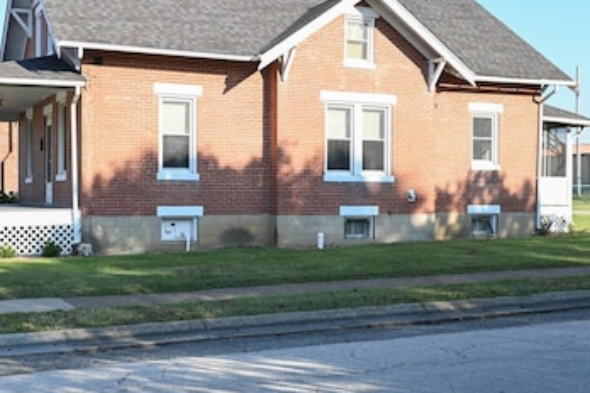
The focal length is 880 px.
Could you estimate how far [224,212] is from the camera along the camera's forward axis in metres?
20.5

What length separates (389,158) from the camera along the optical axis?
22.1m

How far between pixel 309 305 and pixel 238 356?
9.74 ft

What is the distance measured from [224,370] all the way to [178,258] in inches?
377

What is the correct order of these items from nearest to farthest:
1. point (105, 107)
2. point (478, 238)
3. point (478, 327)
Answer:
point (478, 327), point (105, 107), point (478, 238)

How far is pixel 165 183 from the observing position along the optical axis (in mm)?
19874

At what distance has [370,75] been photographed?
21.6 meters

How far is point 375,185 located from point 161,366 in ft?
45.5

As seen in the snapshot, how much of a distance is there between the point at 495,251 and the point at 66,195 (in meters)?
9.87

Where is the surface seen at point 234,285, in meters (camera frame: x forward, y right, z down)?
(14.05, -0.96, 1.42)

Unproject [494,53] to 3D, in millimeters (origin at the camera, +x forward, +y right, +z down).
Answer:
(24181, 5379, -3875)

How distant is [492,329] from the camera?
11120 mm

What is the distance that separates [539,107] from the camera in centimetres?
2441

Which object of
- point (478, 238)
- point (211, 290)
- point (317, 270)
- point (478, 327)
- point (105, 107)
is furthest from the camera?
point (478, 238)

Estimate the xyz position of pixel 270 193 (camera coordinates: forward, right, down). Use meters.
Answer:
(21.07, -0.59, -0.06)

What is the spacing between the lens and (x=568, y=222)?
25786 millimetres

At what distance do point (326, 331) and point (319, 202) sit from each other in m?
10.4

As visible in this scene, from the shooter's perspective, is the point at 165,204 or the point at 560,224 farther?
the point at 560,224

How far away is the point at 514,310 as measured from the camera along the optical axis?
12663mm

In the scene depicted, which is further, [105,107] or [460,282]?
[105,107]

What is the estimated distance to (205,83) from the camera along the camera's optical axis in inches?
796

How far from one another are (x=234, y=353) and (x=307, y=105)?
12186 millimetres

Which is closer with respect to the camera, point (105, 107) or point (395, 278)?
point (395, 278)
